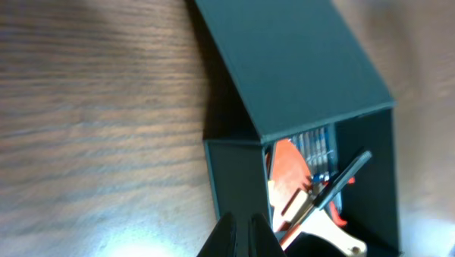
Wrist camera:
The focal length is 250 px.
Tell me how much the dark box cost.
Can't tell from the photo
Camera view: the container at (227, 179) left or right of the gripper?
Left
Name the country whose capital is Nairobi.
Nairobi is the capital of Kenya.
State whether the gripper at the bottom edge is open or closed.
Unclear, only the dark tips show
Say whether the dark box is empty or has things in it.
It has things in it
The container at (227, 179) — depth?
~20.9 centimeters
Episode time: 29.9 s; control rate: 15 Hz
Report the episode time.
The episode time is 29.9 s.
